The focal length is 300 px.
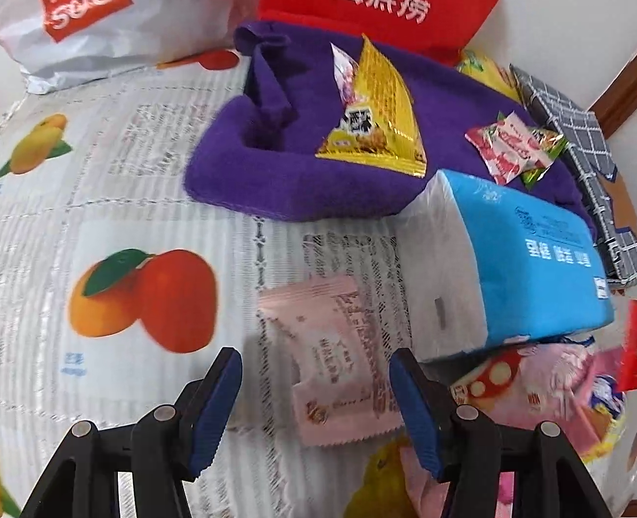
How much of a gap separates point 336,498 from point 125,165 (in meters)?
0.22

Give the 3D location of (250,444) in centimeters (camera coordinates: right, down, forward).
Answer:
(-3.0, 8.0, 11.1)

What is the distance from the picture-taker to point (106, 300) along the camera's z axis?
122 mm

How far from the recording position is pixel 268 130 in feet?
0.57

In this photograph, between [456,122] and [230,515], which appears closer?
[230,515]

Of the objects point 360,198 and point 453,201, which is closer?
point 453,201

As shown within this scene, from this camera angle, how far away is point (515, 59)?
33.9 centimetres

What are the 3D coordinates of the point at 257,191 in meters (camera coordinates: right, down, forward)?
(-0.031, -0.034, 0.148)

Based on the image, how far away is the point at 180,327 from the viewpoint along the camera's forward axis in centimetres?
12.7

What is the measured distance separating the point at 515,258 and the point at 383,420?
0.09 meters

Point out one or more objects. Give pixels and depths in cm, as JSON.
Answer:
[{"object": "purple towel", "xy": [272, 166], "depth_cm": 13.8}, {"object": "pale pink packet", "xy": [336, 357], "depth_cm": 11.7}, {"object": "red-and-white packet", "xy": [504, 147], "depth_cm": 23.2}, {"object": "yellow packet", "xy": [376, 102], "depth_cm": 15.0}, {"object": "blue tissue pack", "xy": [533, 254], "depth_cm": 12.0}, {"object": "fruit-print tablecloth", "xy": [75, 211], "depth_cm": 13.7}]

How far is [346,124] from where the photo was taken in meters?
0.16

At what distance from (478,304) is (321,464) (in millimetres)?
97

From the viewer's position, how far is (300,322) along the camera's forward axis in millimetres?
123

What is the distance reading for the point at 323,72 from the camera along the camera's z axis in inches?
9.69

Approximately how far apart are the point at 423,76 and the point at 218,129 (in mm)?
251

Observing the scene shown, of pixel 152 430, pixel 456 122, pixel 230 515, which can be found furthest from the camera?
pixel 456 122

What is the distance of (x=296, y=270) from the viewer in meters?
0.15
